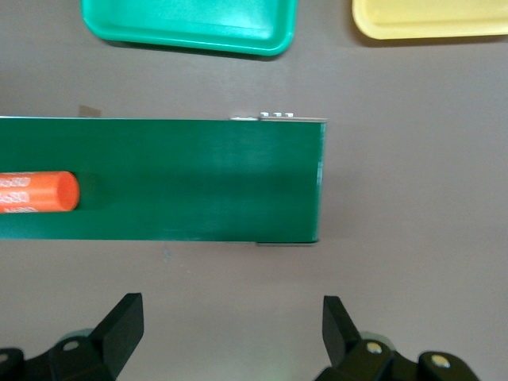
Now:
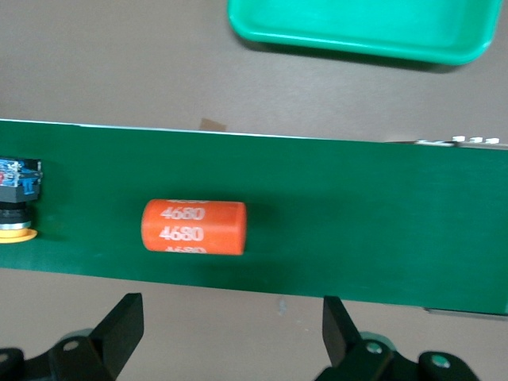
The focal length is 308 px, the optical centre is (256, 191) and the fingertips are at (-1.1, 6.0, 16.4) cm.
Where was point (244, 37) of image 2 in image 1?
[99, 36]
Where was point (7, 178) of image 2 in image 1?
out of view
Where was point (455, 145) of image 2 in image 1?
[258, 119]
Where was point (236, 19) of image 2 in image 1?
[89, 21]
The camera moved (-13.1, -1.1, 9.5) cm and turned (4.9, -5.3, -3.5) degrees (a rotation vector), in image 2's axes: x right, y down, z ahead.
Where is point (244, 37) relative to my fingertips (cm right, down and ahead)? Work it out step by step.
Same point in image 1: (99, 36)
Lens distortion: small
With the camera's turn undone = (99, 36) rotated by (-4.9, 5.3, 3.5) degrees = (147, 65)
Disparity in x = 147 - 244 = -97 px
Pixels from centre = 147 - 256 = -109 px
Depth = (focal length × move right - pixels from centre × move ahead) / disparity = (308 × (-13.1) - (-109) × 9.5) / (-97) = (-4034.8 - (-1035.5)) / (-97) = -2999.3 / (-97) = 30.9 cm
Right of the camera = (x - centre x) × depth / focal length = (244 - 256) × 30.9 / 308 = -1.2 cm
Down from the camera = (y - centre y) × depth / focal length = (37 - 191) × 30.9 / 308 = -15.4 cm
From the fingertips = (right, down, depth) - fingertips = (-1.2, -15.4, 30.9) - (-1.1, 6.0, 16.4) = (-0.1, -21.4, 14.5) cm
If I closed now, would that point be between the fingertips? no
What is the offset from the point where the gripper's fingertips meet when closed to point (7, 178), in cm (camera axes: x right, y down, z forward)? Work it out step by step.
Same point in image 1: out of view, so can't triangulate
Depth ≈ 27.0 cm
Right of the camera ≈ -22.1 cm
Down from the camera ≈ -1.1 cm
From the fingertips = (right, down, depth) - fingertips = (-22.1, -1.1, 27.0) - (-1.1, 6.0, 16.4) = (-21.0, -7.1, 10.6) cm
If I closed now, would that point be between the fingertips? no
